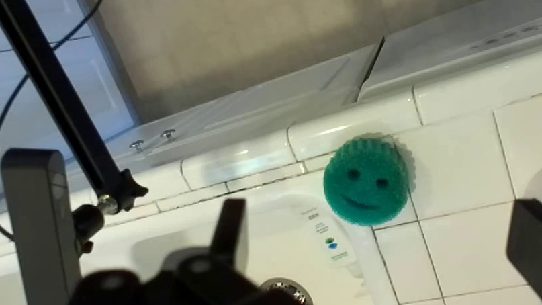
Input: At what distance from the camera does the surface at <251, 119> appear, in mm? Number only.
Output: 814
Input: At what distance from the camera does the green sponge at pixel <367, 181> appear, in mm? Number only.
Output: 552
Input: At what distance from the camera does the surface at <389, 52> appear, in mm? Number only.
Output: 1024
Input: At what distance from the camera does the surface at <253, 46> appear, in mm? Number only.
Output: 1537
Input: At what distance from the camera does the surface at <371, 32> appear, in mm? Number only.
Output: 1429
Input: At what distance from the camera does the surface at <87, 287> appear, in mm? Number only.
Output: 107
